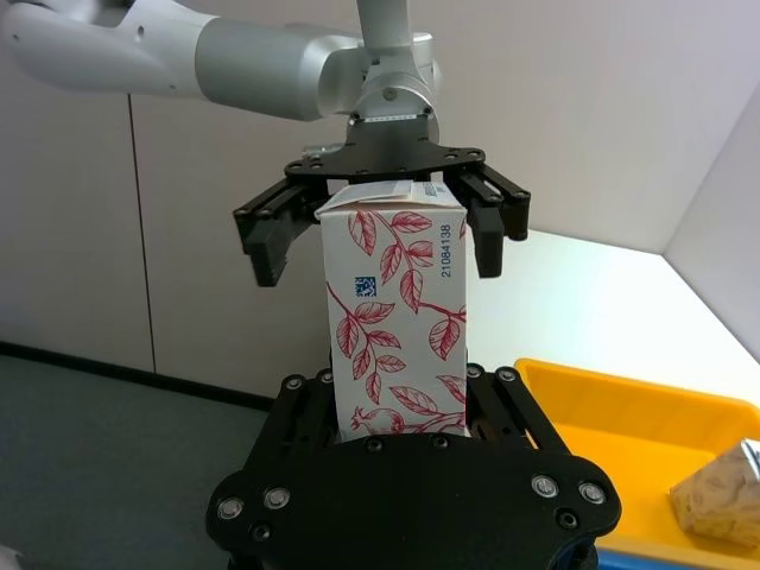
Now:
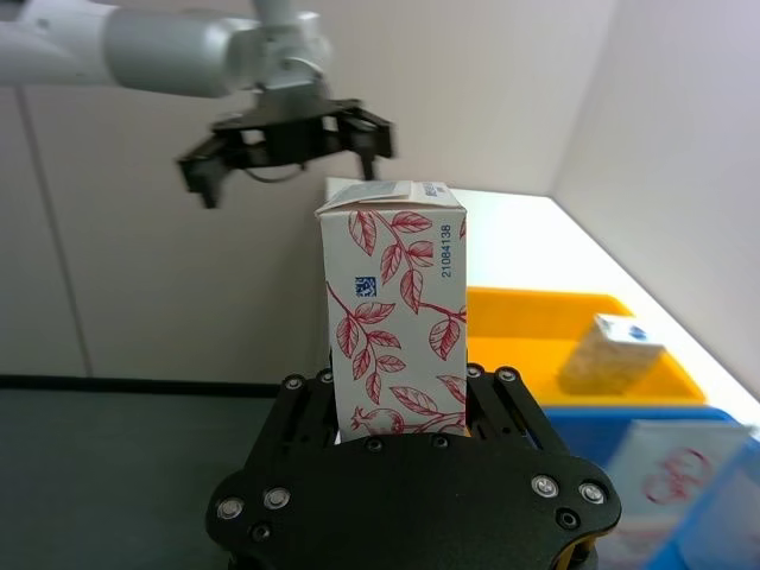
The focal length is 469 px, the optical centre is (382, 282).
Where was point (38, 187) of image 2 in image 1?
[134, 187]
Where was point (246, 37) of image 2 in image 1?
[347, 57]
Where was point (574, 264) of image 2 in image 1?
[690, 343]
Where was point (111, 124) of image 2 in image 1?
[207, 133]
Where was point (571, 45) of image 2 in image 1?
[715, 87]
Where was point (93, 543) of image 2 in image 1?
[130, 546]
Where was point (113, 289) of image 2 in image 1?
[188, 293]
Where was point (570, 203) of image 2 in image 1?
[689, 267]
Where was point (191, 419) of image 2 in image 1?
[243, 433]
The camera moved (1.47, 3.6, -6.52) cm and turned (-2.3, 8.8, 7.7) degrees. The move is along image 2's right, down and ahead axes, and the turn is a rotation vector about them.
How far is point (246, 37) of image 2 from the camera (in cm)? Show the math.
Same point in image 1: (347, 57)
Lens distortion: small
Without the rotation = (347, 57) rotated by (2.3, -8.8, -7.7) degrees = (239, 38)
Parallax in x = 239 - 246 = -7 px, too small to triangulate
Depth by eye ≈ 47.1 cm
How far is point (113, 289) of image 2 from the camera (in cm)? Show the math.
Same point in image 1: (188, 293)
Lens distortion: small
Without the rotation = (188, 293) rotated by (2.3, -8.8, -7.7) degrees = (100, 307)
Parallax in y = 307 - 289 = 18 px
Pixels from centre = 307 - 282 = 25 px
Depth = (focal length * move down - pixels from centre * move ahead) / parallax = (469 * 3.6 - 25 * (-6.52)) / 18 = (1688.4 - (-163)) / 18 = 1851.4 / 18 = 102.9 cm
